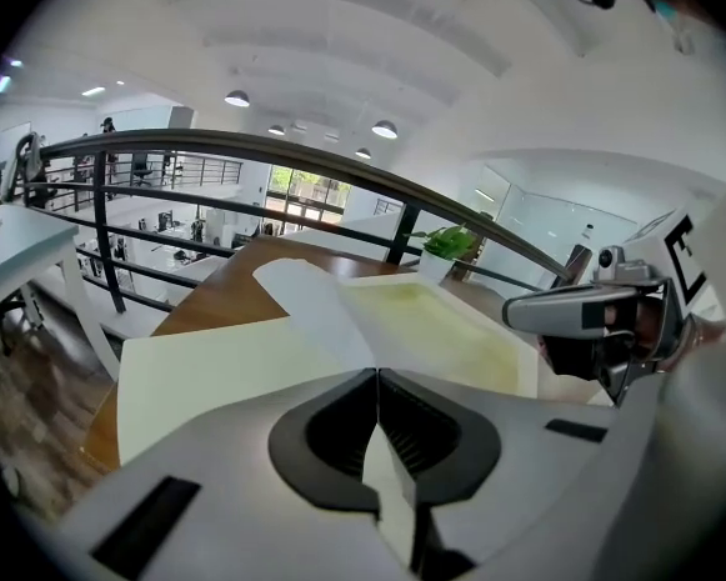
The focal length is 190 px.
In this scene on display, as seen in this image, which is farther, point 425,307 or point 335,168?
point 335,168

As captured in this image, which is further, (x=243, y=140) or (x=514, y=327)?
(x=243, y=140)

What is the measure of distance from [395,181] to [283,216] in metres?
0.389

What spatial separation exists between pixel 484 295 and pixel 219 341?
825 mm

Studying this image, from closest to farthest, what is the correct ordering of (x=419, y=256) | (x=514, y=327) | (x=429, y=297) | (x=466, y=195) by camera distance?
(x=514, y=327) < (x=429, y=297) < (x=419, y=256) < (x=466, y=195)

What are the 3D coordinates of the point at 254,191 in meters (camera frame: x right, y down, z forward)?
(-3.487, -3.071, 5.136)

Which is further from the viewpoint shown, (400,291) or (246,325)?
(400,291)

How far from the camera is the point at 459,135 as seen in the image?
250.7 centimetres

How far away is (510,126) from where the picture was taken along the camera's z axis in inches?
61.22

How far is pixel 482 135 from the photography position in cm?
203.7

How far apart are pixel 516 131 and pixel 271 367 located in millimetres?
3203

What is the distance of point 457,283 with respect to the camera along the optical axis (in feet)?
2.336

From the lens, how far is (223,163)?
4091 mm

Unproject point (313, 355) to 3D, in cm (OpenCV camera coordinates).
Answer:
(-6.2, 8.1, 22.6)

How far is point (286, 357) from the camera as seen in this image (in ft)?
0.692

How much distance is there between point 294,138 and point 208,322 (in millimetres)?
6384

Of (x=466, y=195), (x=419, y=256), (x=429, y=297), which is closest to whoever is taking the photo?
(x=429, y=297)

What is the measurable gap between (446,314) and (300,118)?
630.4cm

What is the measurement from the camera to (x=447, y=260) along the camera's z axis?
1.693 feet

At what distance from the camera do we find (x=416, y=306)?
0.378 meters

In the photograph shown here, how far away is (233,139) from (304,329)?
60.5cm

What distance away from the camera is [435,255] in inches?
20.61

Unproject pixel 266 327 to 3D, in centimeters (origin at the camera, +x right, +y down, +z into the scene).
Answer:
(-12.8, 5.1, 23.9)
